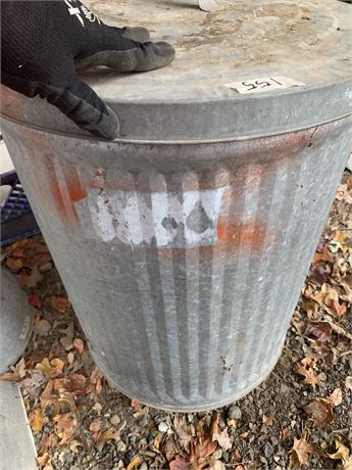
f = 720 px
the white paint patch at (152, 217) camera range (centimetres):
97.0
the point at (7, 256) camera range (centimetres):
173.6
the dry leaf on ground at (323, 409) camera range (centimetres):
139.5
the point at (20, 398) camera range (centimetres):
143.2
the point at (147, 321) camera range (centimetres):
112.6
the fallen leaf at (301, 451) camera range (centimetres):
133.2
